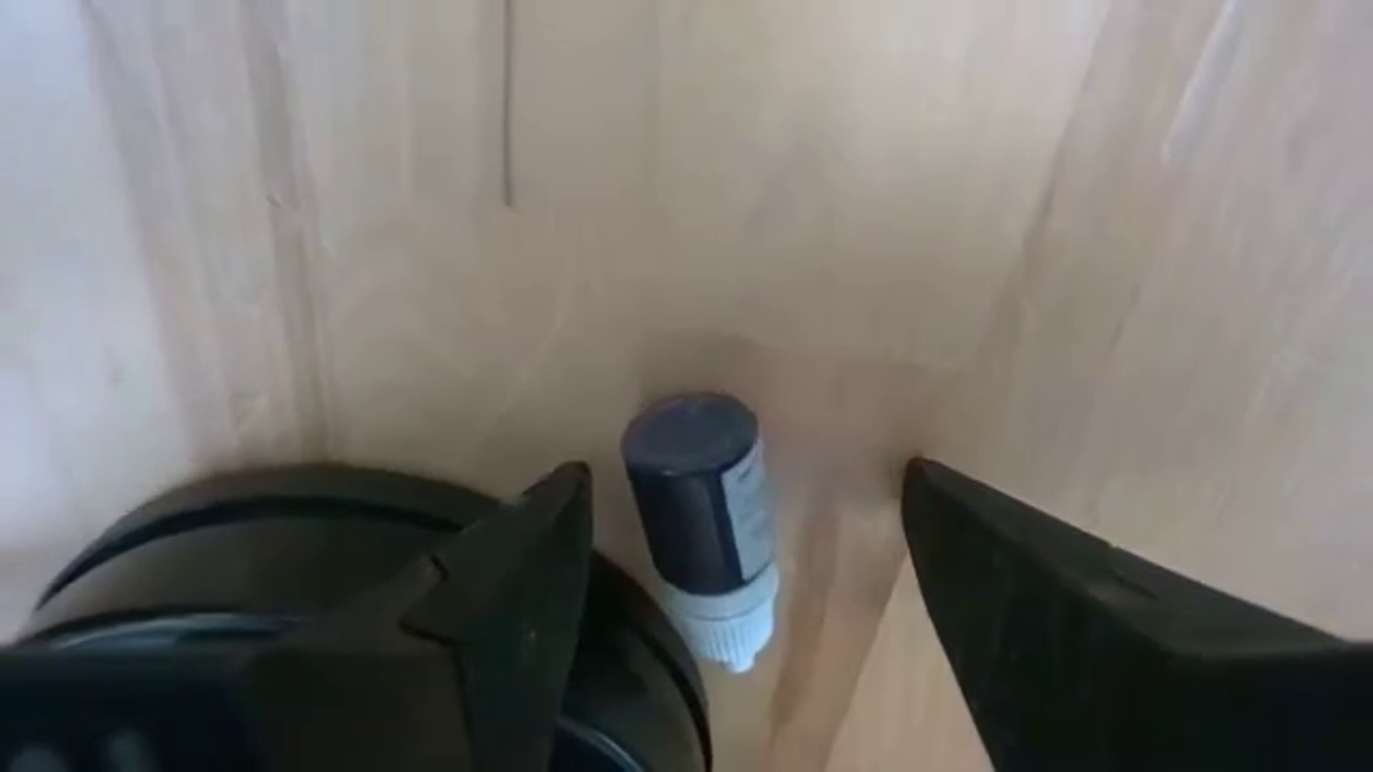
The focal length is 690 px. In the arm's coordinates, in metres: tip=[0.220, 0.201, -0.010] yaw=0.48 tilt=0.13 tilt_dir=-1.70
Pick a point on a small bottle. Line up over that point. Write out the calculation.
Small bottle: pixel (694, 442)
Where the gripper would land: (751, 498)
Offset right in the picture ≈ -0.008 m
Offset up in the picture ≈ 0.018 m
Picture right, in the arm's axes = (cos(yaw), sin(yaw)) = (cos(0.48), sin(0.48)) = (0.887, 0.462)
Picture up, in the arm's axes = (-sin(yaw), cos(yaw)) = (-0.462, 0.887)
Move = offset right · picture right + offset up · picture up = -0.008 · (0.887, 0.462) + 0.018 · (-0.462, 0.887) = (-0.015, 0.012) m
Goal = tip + move = (0.220, 0.201) + (-0.015, 0.012) = (0.205, 0.213) m
Length of the move = √((-0.015)² + 0.012²) = 0.019 m
Lined up to begin with (within 0.02 m)? 0.019 < 0.02, so yes
